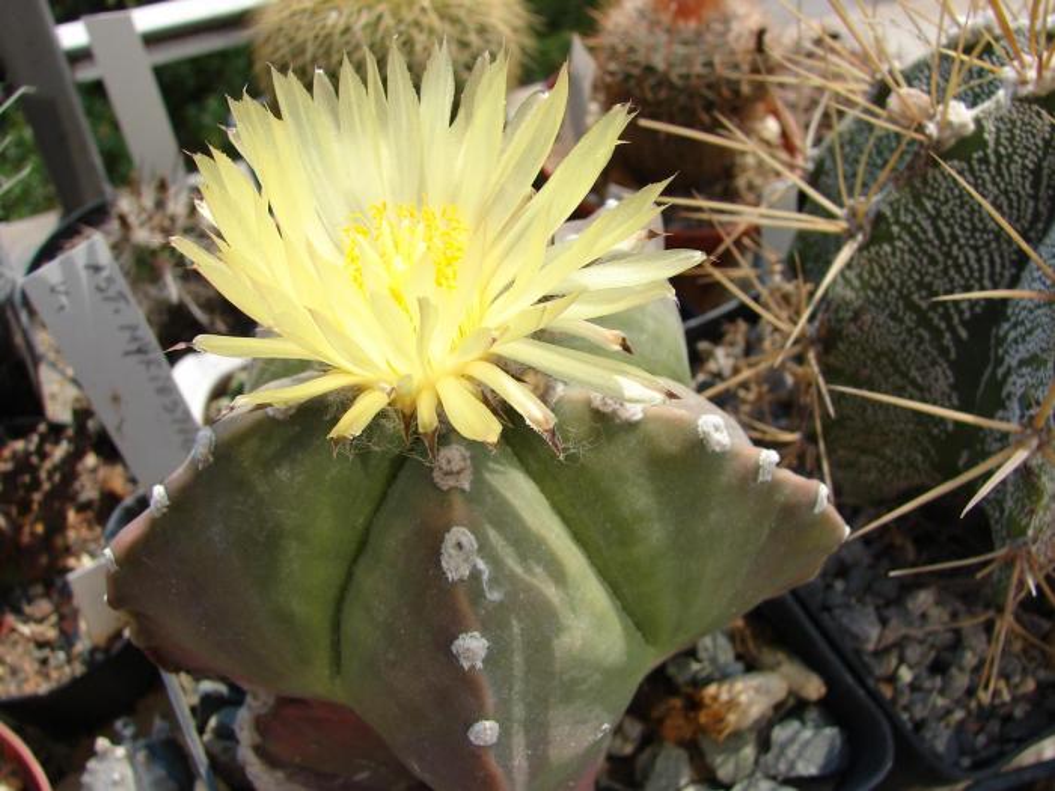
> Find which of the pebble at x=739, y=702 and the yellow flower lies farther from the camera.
pebble
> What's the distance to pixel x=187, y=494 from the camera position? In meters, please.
0.187
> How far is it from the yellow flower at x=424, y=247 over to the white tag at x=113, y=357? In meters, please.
0.076
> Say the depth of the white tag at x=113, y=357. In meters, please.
0.245
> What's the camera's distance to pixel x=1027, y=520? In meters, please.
0.215
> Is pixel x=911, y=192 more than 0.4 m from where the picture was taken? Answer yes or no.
no
